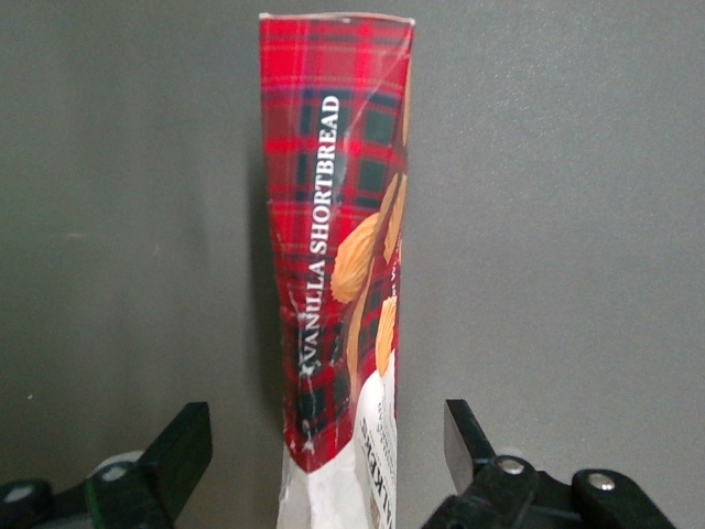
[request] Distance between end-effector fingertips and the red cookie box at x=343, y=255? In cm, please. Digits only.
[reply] 7.7
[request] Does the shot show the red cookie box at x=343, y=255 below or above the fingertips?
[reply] above
